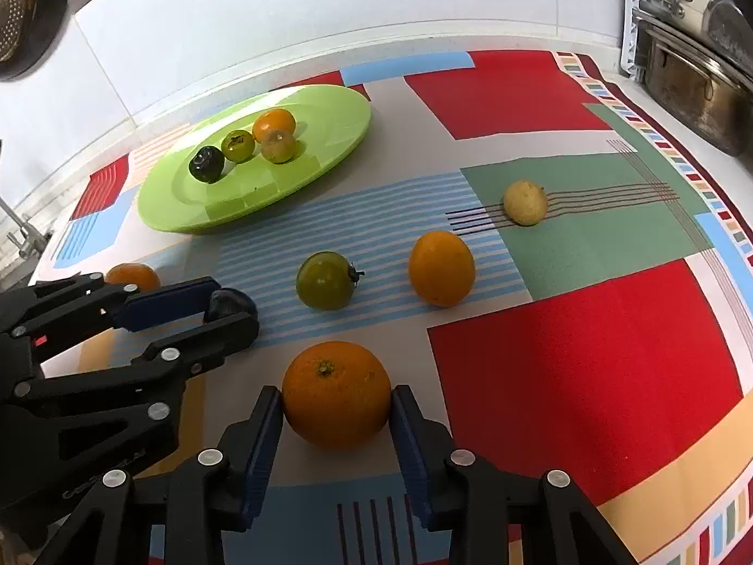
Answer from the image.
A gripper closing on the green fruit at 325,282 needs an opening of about 3 cm.
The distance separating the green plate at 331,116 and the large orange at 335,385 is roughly 24 cm.
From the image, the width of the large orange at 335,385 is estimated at 4 cm.
